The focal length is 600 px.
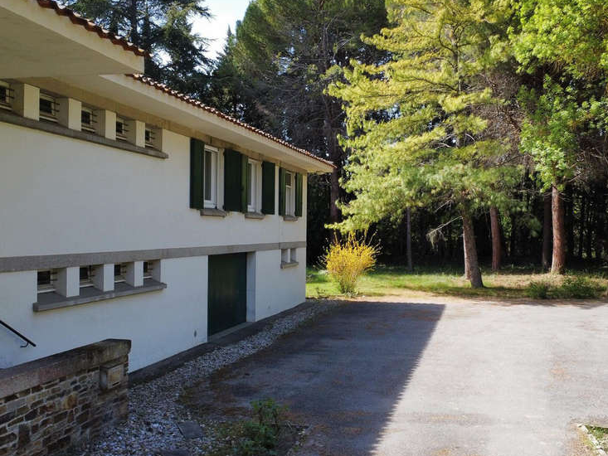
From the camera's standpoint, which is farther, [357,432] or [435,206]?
[435,206]

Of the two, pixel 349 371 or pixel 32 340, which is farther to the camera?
pixel 349 371

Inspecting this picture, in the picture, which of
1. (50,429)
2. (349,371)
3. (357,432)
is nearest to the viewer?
(50,429)

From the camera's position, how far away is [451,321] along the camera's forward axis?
14038mm

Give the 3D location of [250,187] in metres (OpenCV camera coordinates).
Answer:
(-1.18, -0.89, 13.28)

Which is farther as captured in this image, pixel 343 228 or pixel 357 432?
pixel 343 228

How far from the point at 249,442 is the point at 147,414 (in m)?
1.91

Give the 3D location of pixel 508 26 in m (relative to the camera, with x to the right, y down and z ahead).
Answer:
(6.24, -6.14, 18.00)

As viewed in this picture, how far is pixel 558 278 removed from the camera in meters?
20.2

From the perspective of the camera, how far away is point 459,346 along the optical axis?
1103 cm

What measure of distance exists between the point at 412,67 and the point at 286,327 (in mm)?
9336

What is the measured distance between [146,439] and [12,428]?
4.66ft

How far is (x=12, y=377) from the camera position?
4683mm

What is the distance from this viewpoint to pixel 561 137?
1613 cm

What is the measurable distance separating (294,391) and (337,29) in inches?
873

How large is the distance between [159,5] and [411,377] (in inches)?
903

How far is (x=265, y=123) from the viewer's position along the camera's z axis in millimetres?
29585

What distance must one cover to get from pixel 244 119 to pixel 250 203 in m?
17.7

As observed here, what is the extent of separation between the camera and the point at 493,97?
17799 millimetres

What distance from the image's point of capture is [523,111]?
18.1 meters

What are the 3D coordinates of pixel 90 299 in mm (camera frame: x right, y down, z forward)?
(-2621, 886, 7505)

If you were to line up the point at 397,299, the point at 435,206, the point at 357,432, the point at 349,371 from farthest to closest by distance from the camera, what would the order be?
the point at 435,206, the point at 397,299, the point at 349,371, the point at 357,432

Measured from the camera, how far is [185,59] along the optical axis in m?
26.6
